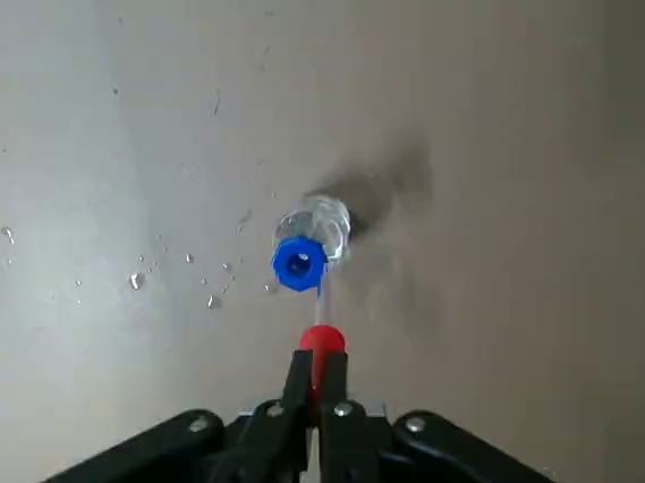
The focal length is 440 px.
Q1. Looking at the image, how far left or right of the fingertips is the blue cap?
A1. From here, 0.022 m left.

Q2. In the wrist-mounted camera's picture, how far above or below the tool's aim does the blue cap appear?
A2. Move 0.011 m up.

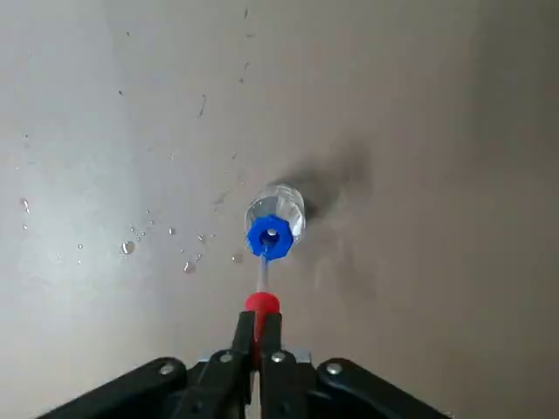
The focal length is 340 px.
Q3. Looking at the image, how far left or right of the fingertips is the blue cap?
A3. From here, 0.005 m right.

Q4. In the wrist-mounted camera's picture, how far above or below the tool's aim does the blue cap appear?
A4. Move 0.015 m up.

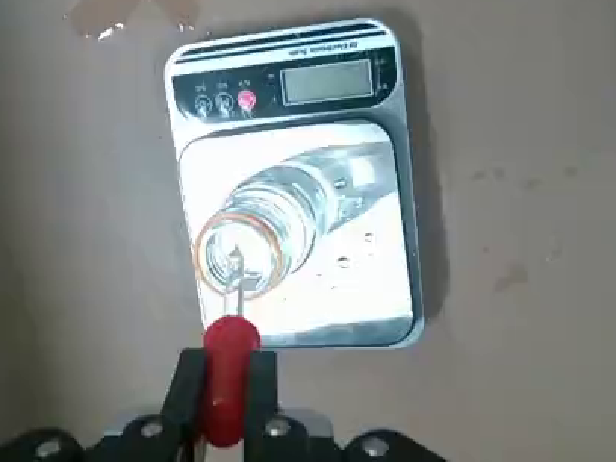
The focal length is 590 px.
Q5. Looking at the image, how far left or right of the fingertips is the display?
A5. From here, 0.052 m right.

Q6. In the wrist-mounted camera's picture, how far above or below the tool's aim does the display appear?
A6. Move 0.087 m up.

